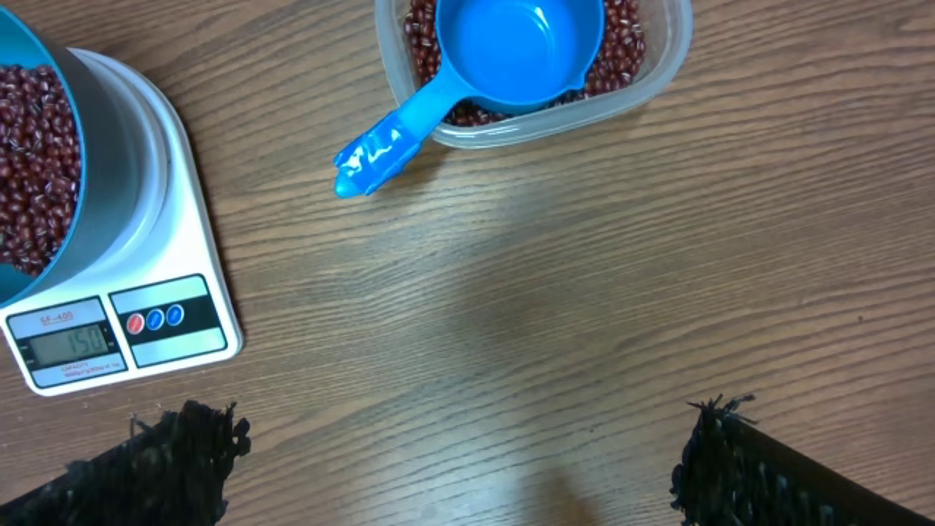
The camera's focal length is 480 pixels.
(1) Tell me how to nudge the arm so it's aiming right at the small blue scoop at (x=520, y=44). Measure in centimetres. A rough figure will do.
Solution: 3 cm to the right; 7 cm up
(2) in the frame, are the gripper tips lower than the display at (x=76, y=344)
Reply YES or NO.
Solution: YES
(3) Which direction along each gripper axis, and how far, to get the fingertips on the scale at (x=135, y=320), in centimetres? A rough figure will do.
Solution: 22 cm to the left; 10 cm down; 20 cm forward
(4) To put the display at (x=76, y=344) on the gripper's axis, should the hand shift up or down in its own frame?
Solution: down
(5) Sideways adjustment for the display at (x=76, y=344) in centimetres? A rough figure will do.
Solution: 27 cm to the left
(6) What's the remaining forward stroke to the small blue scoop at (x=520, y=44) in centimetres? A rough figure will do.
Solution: about 22 cm
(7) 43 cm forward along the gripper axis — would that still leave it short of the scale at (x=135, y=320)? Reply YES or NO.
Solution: NO
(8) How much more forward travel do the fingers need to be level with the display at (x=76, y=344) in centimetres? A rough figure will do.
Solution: about 19 cm
